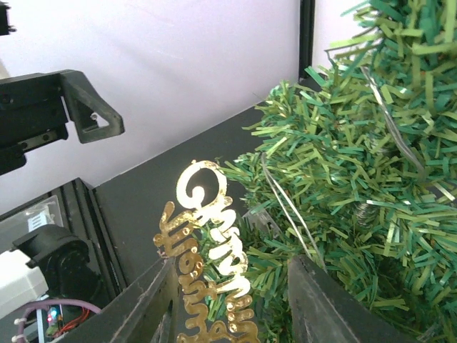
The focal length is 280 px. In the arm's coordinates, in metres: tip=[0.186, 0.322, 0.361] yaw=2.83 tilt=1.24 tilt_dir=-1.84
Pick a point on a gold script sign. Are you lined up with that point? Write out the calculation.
Gold script sign: pixel (175, 239)
Spot straight below the gripper: (254, 338)
Gap right in the image ~ -0.053 m
Gap up in the image ~ 0.063 m
Image right, in the arm's axes = (cos(yaw), sin(yaw)) = (cos(2.83), sin(2.83)) = (-0.952, 0.307)
Image up, in the arm's axes = (-sin(yaw), cos(yaw)) = (-0.307, -0.952)
Move = gap right * image right + gap up * image up = -0.053 * (-0.952, 0.307) + 0.063 * (-0.307, -0.952) = (0.031, -0.076) m
Target = tip + move = (0.186, 0.322) + (0.031, -0.076) = (0.217, 0.246) m
Distance to move = sqrt(0.031**2 + (-0.076)**2) = 0.082 m
Lined up (within 0.02 m)? 0.082 >= 0.02, so no
